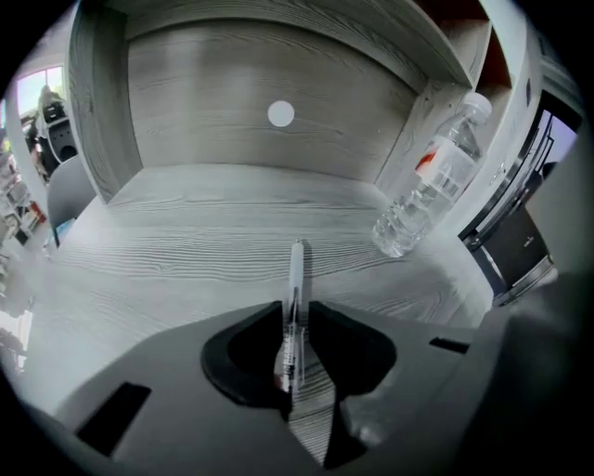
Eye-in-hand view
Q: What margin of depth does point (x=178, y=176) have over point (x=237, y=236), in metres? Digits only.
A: 0.06
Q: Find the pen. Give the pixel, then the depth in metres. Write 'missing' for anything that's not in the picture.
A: (x=295, y=280), 0.13 metres
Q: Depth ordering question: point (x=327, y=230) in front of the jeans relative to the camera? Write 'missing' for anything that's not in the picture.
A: missing
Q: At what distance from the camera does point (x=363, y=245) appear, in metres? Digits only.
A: 0.18
